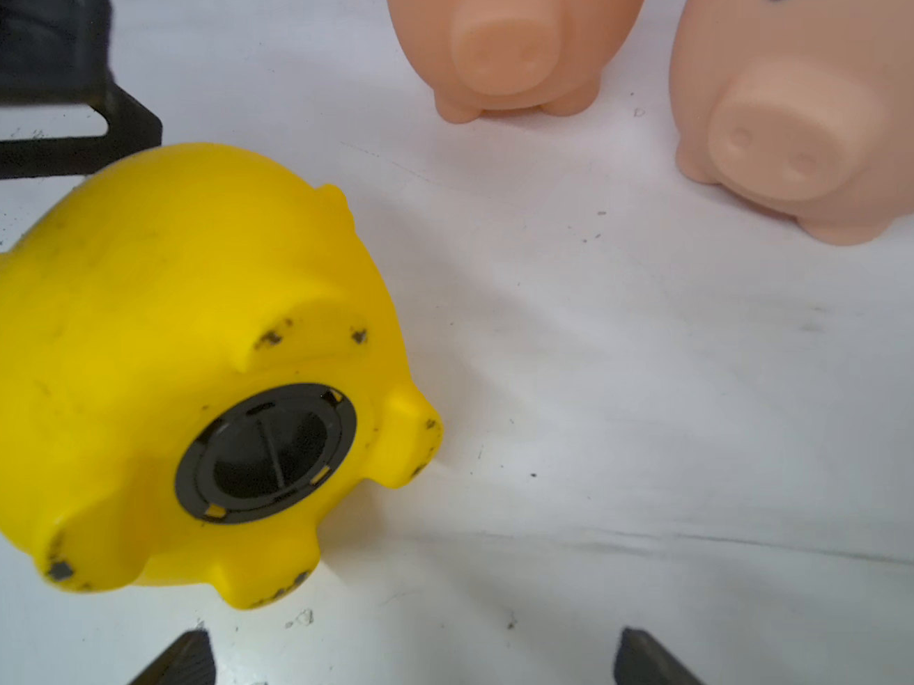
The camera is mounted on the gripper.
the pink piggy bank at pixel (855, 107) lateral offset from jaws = 10.4 centimeters to the right
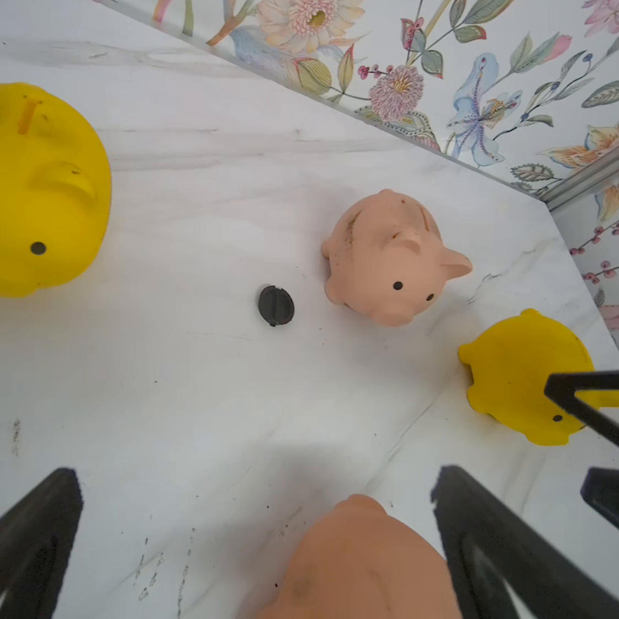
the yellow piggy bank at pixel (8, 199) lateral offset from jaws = 12.2 centimeters to the left
